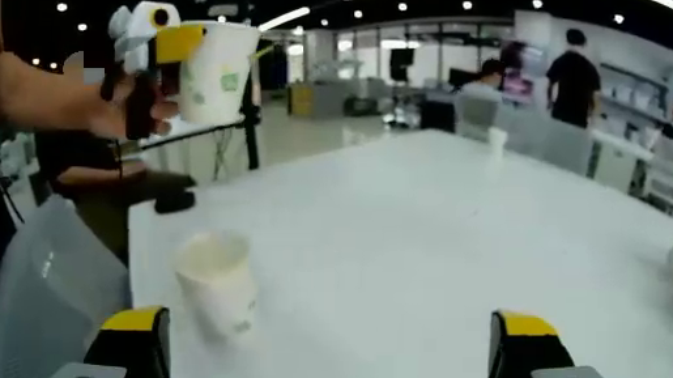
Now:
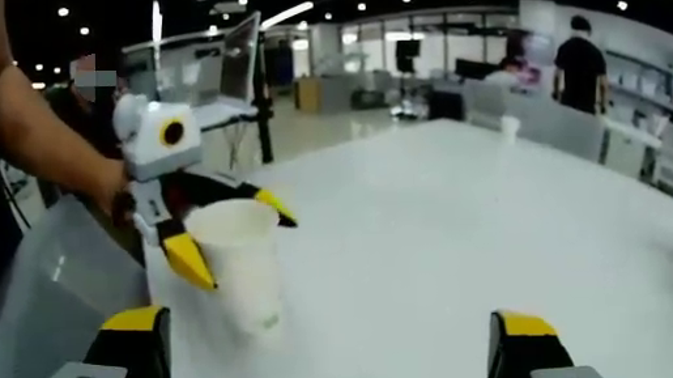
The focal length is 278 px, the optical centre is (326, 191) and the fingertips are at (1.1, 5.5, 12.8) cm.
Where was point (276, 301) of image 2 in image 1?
[250, 308]
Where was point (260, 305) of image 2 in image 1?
[234, 311]
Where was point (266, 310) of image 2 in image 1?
[238, 315]
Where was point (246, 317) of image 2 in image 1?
[221, 320]
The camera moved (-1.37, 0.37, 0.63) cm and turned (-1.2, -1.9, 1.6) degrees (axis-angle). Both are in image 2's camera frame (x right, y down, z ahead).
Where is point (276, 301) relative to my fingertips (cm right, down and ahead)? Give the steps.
Match in image 1: (250, 308)
Lens distortion: too large to triangulate
Estimated depth ≈ 23.8 cm
Right of the camera ≈ -4.6 cm
Down from the camera ≈ 10.1 cm
Offset = (right, down, depth) - fingertips = (-4.6, 10.1, 23.8) - (1.1, 5.5, 12.8) = (-5.7, 4.6, 11.0) cm
Would closing now pinch that exact spot? no
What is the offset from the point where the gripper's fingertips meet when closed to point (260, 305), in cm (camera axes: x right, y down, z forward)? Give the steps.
Match in image 1: (234, 311)
Lens distortion: too large to triangulate
Estimated depth ≈ 22.5 cm
Right of the camera ≈ -5.8 cm
Down from the camera ≈ 10.0 cm
Offset = (right, down, depth) - fingertips = (-5.8, 10.0, 22.5) - (1.1, 5.5, 12.8) = (-6.9, 4.5, 9.7) cm
Would closing now pinch that exact spot? no
